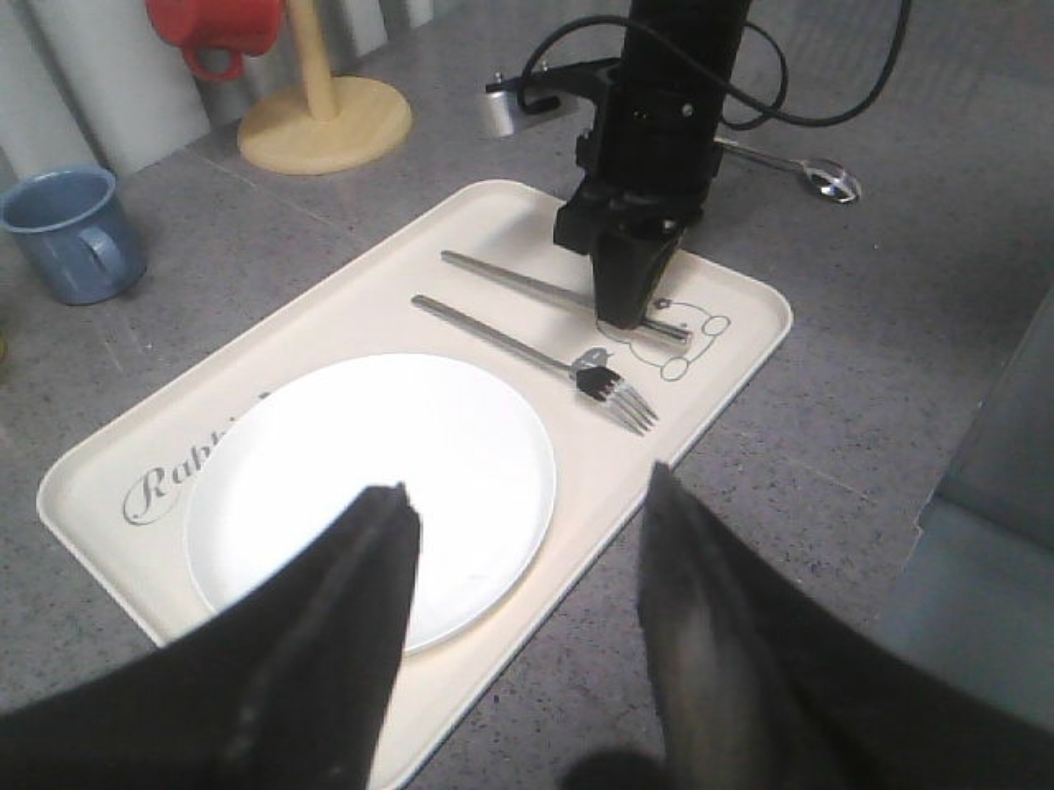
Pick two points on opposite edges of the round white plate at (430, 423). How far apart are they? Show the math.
Actual size ≈ 17.9 cm
Edge pixels: (209, 459), (547, 528)
Size in the image = sqrt((547 - 209)^2 + (528 - 459)^2) = 345 px
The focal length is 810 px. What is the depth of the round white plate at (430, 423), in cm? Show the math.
Distance = focal length * actual size / size in the image = 810 * 17.9 / 345 = 42.0 cm
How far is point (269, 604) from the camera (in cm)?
8.3
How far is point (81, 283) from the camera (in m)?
0.538
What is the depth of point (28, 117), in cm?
59.8
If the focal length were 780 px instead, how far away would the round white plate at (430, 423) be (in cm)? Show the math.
Distance = focal length * actual size / size in the image = 780 * 17.9 / 345 = 40.5 cm
